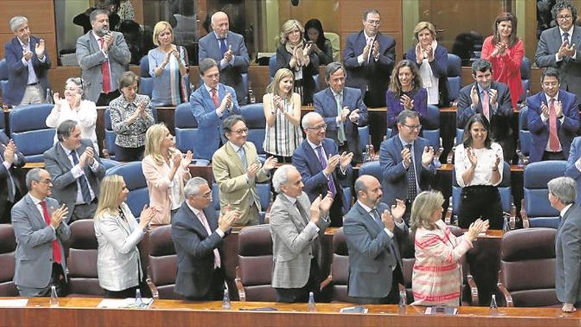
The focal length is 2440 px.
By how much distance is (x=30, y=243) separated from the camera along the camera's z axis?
13.8 m

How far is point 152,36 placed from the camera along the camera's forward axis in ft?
69.3

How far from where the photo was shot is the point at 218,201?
16.2 meters

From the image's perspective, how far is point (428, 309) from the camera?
40.7ft

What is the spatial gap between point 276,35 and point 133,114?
4.00 meters

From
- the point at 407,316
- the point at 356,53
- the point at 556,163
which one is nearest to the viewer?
the point at 407,316

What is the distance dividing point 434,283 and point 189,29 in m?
8.62

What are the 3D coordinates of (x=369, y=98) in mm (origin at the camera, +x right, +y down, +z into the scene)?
(603, -494, 18609)

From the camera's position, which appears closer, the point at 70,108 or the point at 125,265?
the point at 125,265

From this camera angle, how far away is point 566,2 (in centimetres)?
1952

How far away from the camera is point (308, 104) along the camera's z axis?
18891mm

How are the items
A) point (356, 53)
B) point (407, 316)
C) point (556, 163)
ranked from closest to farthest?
1. point (407, 316)
2. point (556, 163)
3. point (356, 53)

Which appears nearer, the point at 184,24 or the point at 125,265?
the point at 125,265

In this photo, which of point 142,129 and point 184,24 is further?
point 184,24

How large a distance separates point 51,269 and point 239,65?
5.06 m

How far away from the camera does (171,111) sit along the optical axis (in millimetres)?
18578

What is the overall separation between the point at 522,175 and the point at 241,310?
15.0 ft

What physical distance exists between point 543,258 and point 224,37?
5.70m

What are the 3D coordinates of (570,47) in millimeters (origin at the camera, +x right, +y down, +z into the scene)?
(2056, -854, 17906)

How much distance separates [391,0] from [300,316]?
26.7 ft

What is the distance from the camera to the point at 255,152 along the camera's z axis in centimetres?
1539

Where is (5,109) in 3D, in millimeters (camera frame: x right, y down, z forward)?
(-2228, -418, 19047)

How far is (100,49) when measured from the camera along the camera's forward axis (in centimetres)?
1886
